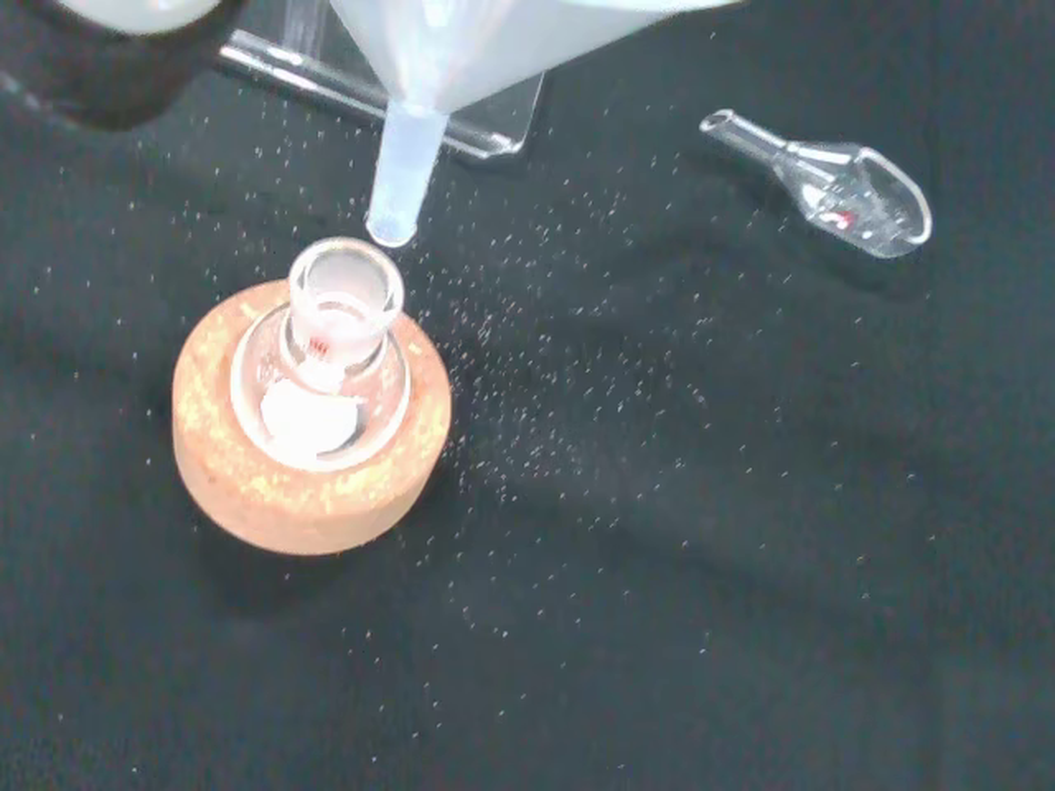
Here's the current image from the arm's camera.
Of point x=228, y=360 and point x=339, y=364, point x=228, y=360 is lower.
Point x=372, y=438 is 0.032 m above the tabletop.
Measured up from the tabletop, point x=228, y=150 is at 0.000 m.
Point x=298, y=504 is 0.029 m above the tabletop.
